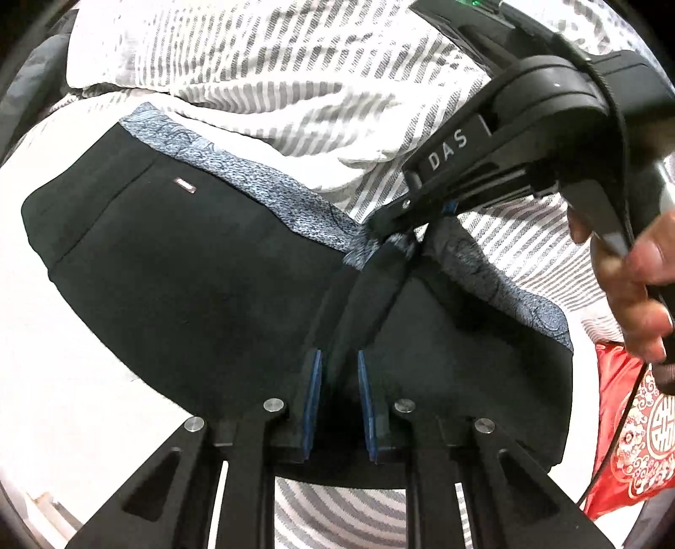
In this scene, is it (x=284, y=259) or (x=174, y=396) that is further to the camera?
(x=284, y=259)

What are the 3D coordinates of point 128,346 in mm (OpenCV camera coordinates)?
(-142, 40, 128)

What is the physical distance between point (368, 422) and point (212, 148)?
0.23m

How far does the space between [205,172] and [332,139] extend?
5.18 inches

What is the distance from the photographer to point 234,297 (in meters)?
0.17

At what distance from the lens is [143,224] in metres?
0.16

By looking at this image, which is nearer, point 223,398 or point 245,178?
point 223,398

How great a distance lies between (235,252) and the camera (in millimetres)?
184

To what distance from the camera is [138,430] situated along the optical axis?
12.1 cm

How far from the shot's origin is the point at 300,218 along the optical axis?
21.1cm

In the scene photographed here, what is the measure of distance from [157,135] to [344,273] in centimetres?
22.2

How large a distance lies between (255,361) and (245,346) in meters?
0.01

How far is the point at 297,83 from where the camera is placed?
193 millimetres

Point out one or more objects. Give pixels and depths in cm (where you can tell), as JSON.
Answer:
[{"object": "red embroidered cloth", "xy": [633, 430]}, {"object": "small red label", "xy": [185, 184], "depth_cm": 17.2}, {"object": "rumpled grey-and-white striped quilt", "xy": [262, 68]}]

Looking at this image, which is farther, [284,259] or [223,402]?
[284,259]

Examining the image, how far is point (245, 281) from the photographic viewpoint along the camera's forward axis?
17.8cm

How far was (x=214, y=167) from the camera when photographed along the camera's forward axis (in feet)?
0.59

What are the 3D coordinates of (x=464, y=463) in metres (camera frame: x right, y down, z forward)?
(0.037, 0.053, 0.059)
